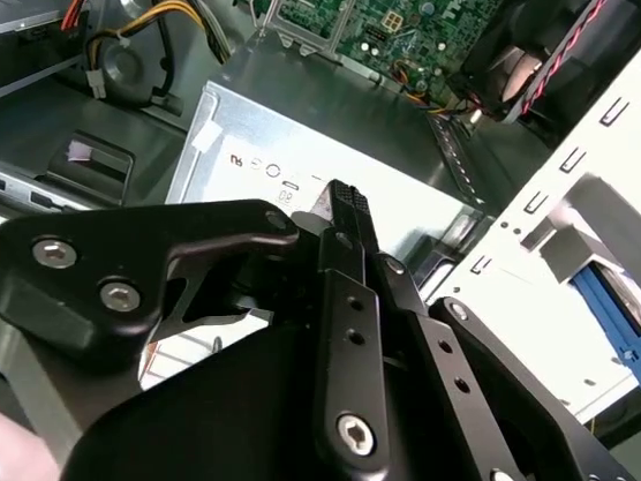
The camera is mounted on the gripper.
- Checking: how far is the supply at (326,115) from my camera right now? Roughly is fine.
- 22 centimetres
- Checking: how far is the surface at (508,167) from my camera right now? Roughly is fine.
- 24 centimetres
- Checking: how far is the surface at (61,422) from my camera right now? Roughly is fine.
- 6 centimetres
